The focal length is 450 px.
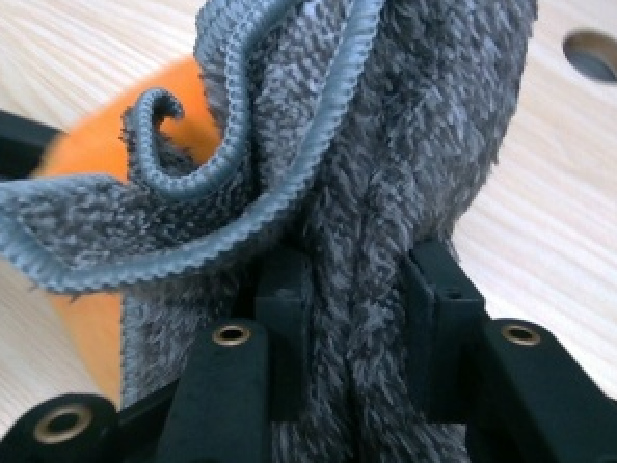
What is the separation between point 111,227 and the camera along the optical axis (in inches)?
3.14

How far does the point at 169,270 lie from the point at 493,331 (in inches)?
2.13

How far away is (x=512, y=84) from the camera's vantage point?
94 mm

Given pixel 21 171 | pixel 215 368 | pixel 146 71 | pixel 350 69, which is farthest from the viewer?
pixel 146 71

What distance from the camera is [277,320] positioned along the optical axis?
75mm

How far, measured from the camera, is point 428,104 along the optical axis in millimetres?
89

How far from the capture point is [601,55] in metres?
0.306

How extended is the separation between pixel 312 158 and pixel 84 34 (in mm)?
248

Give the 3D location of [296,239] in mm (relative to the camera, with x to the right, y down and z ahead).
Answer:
(-3, 2, 93)

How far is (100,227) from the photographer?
0.078 meters

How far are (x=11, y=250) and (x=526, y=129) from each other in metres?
0.267

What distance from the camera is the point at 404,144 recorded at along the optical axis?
0.090 m

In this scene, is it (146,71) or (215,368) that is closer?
(215,368)

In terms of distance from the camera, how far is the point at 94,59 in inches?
10.13

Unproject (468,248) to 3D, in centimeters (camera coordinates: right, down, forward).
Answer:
(8.0, 0.8, 22.4)

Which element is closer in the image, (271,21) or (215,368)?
(215,368)

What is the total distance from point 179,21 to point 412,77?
231mm

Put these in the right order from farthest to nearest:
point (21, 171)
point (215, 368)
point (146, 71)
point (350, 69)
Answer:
1. point (146, 71)
2. point (21, 171)
3. point (350, 69)
4. point (215, 368)

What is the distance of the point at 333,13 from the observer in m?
0.087

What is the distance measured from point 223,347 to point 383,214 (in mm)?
40

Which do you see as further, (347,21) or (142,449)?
(347,21)

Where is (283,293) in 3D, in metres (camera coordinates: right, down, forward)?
(-0.004, 0.011, 0.076)

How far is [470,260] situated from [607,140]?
0.416 ft
